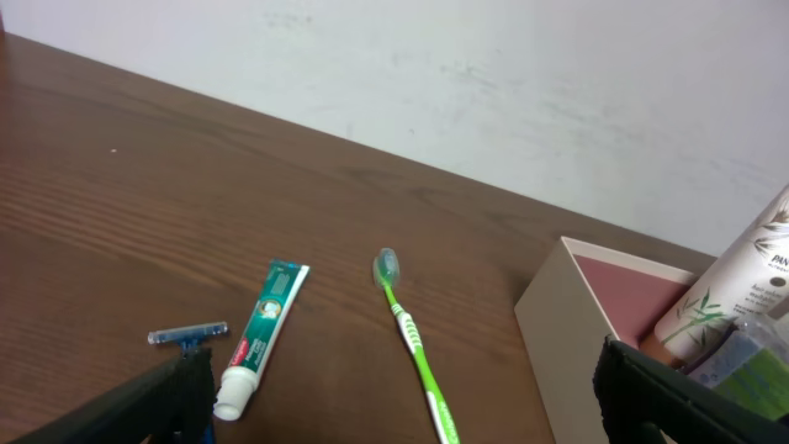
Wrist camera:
- the tube at (x=286, y=276) left or right of hand: Left.
